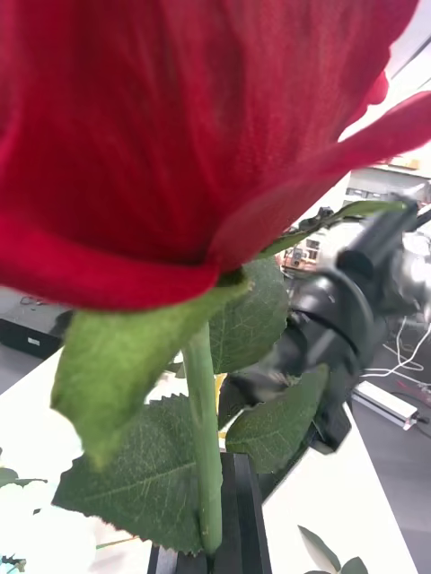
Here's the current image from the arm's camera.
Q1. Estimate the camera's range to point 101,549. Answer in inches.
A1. Around 17.0 inches

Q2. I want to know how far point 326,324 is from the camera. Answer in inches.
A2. Around 10.5 inches

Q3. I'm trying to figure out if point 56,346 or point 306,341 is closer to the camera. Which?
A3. Point 306,341

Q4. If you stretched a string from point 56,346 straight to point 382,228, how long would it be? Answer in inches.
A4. Around 84.4 inches

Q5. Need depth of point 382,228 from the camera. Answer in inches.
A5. Around 12.0 inches

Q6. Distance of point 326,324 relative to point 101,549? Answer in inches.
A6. Around 16.1 inches

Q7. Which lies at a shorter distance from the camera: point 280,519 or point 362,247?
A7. Point 362,247

